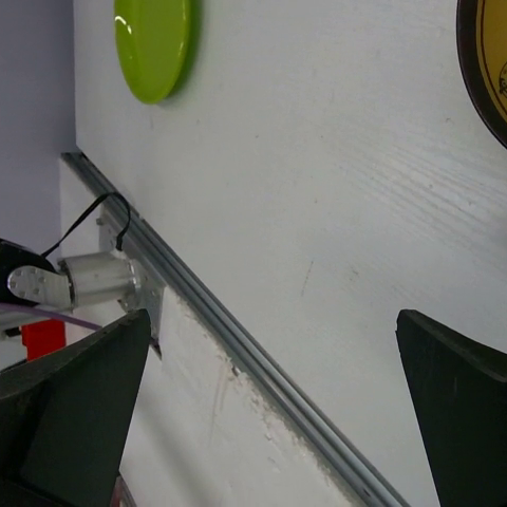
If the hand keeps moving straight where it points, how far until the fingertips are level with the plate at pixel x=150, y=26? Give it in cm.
34.4 centimetres
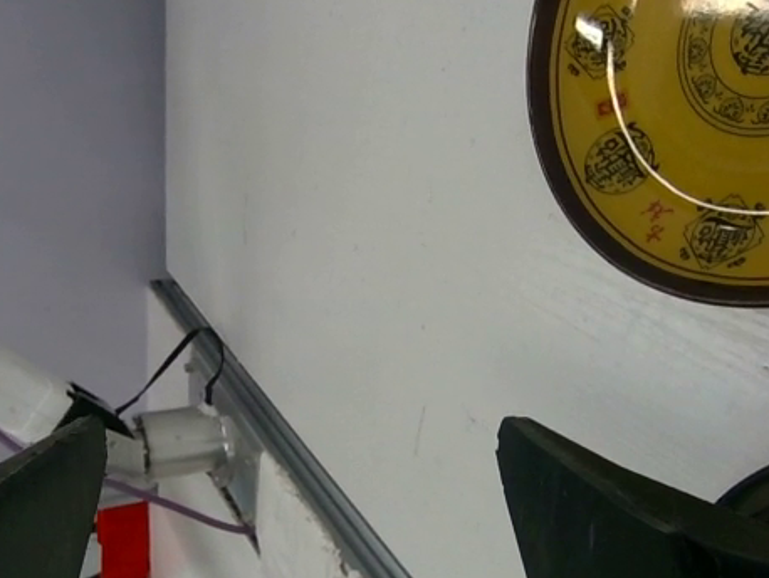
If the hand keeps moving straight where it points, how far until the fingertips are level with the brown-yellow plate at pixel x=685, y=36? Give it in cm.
11.2 centimetres
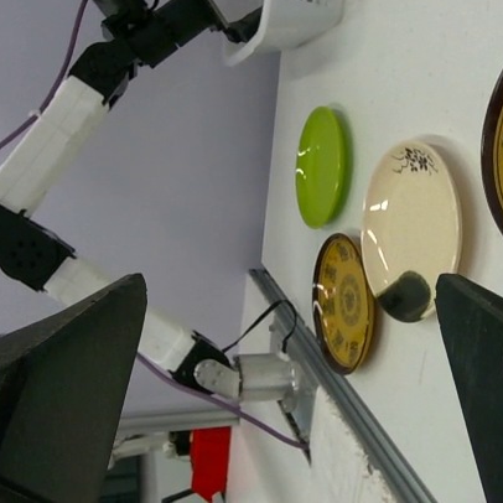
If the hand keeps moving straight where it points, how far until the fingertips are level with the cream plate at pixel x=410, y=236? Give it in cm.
18.3 centimetres
